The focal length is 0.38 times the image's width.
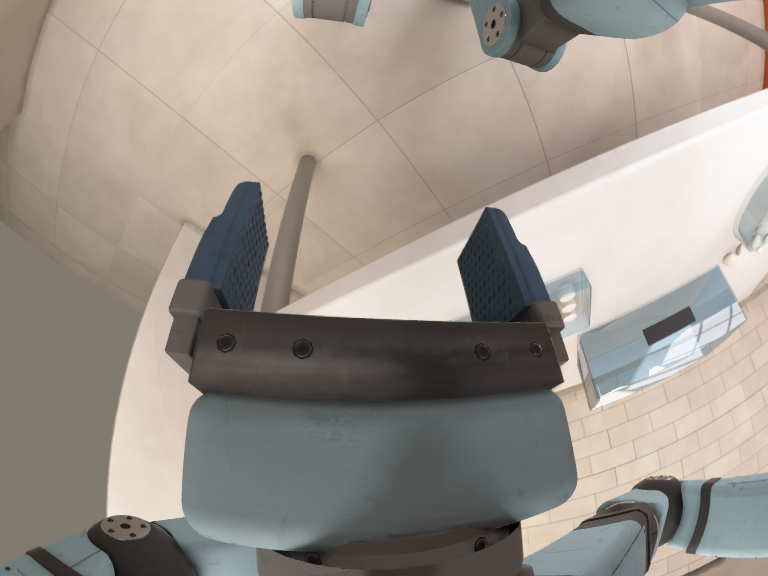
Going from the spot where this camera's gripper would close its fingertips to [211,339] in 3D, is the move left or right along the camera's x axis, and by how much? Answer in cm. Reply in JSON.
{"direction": "left", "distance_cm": 3.4}

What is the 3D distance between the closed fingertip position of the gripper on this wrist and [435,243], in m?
0.274

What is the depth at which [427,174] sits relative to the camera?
3.909ft

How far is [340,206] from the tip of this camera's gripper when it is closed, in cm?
124.7

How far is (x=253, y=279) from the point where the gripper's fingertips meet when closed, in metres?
0.056

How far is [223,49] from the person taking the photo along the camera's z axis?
2.182 feet

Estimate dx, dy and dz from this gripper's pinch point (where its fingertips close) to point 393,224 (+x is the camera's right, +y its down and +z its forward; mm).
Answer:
(52, -282, 1295)

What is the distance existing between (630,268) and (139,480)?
155.0cm

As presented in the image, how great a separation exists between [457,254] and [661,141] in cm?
34.3

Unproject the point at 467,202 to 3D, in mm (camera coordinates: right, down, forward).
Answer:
(396, -405, 1324)

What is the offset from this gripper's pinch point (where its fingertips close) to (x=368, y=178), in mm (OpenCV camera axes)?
(-60, -437, 1067)

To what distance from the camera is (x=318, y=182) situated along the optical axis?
3.911 ft

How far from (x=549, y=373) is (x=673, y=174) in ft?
1.445

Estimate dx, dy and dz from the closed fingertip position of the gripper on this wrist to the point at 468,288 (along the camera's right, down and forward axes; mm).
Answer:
(45, 29, 8)

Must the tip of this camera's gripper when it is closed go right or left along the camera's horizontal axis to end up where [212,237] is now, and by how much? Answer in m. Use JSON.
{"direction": "left", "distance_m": 0.050}

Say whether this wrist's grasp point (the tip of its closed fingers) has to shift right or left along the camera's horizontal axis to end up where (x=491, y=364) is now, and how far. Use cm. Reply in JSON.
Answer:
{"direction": "right", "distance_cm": 3.2}

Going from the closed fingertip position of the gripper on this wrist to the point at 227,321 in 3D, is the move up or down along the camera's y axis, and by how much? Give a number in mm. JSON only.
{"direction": "down", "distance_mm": 36}

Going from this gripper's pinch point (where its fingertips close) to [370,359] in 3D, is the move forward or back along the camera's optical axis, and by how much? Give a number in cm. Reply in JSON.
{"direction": "back", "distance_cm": 6.4}

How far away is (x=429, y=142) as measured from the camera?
3.490 feet

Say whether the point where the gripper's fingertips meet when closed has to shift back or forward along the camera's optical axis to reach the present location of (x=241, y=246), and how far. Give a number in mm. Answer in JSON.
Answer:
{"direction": "back", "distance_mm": 39}
